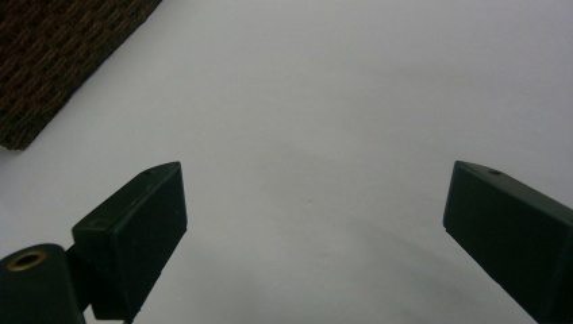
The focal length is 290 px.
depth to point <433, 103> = 174 millimetres
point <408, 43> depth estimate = 198 millimetres
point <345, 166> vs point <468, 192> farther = point <345, 166>
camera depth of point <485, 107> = 163 millimetres
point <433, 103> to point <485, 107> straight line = 27 millimetres
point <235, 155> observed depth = 204 millimetres
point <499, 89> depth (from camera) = 164 millimetres
